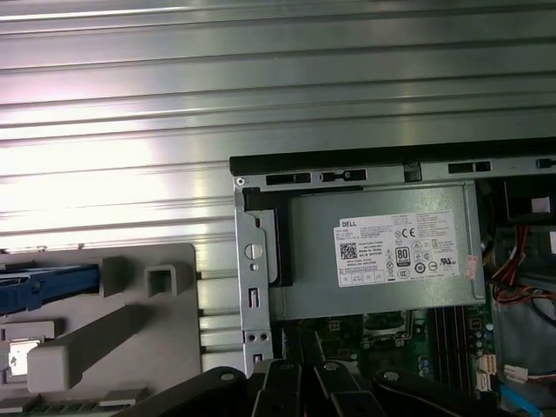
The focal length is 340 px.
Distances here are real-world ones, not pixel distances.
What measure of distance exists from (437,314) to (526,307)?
0.111 metres

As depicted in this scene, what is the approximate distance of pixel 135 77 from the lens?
0.381 meters

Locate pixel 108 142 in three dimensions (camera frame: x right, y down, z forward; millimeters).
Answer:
(-188, -77, 377)

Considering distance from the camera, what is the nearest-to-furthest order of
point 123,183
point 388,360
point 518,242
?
point 518,242 < point 388,360 < point 123,183

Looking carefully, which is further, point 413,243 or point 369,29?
point 369,29

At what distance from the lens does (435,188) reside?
21.8cm

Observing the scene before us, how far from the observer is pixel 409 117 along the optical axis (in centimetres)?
38.5

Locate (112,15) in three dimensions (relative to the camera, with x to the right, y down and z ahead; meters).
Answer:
(-0.187, -0.223, 0.383)

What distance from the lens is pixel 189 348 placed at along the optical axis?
363 mm

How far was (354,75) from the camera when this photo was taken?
38.6cm

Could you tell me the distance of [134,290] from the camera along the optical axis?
364mm

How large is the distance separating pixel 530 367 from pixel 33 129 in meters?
0.603

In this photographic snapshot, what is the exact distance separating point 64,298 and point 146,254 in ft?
0.324

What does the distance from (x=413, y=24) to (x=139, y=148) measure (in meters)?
0.340

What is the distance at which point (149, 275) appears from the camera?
1.076 ft

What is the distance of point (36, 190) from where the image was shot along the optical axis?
37.4 centimetres

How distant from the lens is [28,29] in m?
0.381

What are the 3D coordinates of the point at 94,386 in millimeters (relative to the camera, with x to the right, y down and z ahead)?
(-194, 183, 358)

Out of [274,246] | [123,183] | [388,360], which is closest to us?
[274,246]

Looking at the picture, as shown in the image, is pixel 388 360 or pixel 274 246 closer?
pixel 274 246

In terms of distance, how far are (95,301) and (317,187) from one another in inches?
11.30

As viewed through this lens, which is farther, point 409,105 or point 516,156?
point 409,105

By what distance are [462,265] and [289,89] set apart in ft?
0.855
